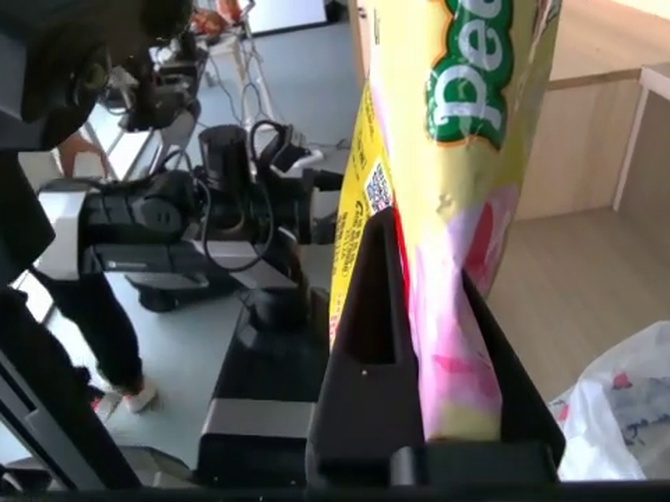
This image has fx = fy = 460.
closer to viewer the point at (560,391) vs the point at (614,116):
the point at (560,391)
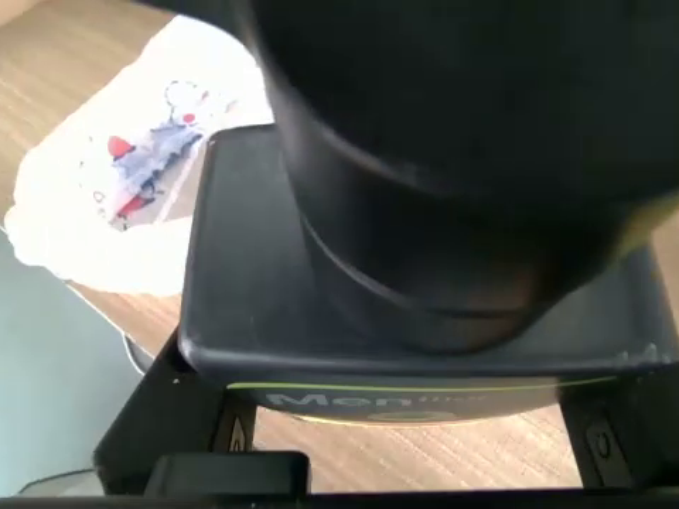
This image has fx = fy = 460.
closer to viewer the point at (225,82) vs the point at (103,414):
the point at (225,82)
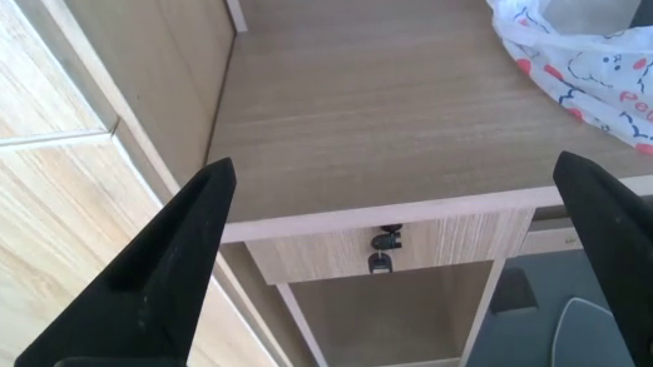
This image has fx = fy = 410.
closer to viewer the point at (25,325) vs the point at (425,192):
the point at (425,192)
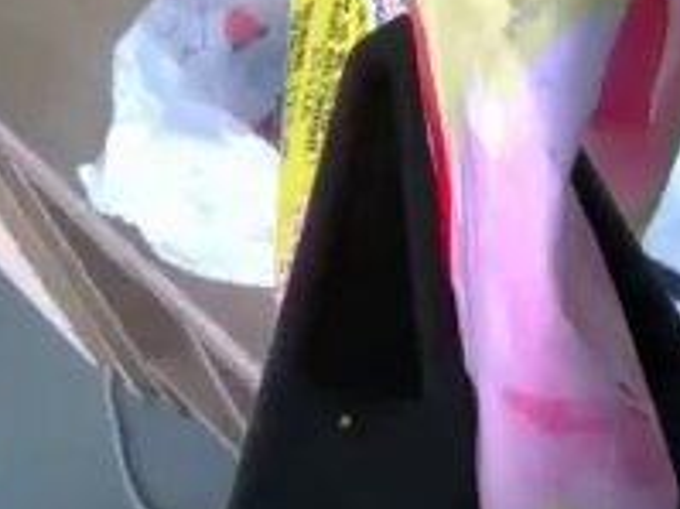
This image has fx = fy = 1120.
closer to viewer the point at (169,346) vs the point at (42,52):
the point at (42,52)
